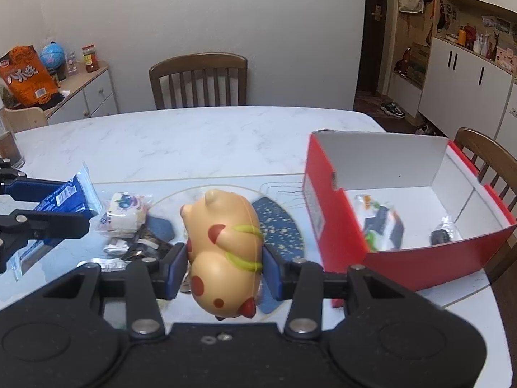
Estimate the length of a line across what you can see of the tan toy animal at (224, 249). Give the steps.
Physical size ~ 6.9 cm
Edge pixels: (216, 189), (234, 317)
Apparent size = sqrt((234 - 216)**2 + (317 - 189)**2) = 129 px
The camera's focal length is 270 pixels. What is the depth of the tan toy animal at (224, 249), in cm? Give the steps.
Depth = focal length * physical size / apparent size = 270 * 6.9 / 129 = 14.4 cm
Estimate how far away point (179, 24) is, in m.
1.061
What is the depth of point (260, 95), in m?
1.300
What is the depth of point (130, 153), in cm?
54.3
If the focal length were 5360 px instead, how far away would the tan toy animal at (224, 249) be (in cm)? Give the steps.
Depth = focal length * physical size / apparent size = 5360 * 6.9 / 129 = 286.7 cm
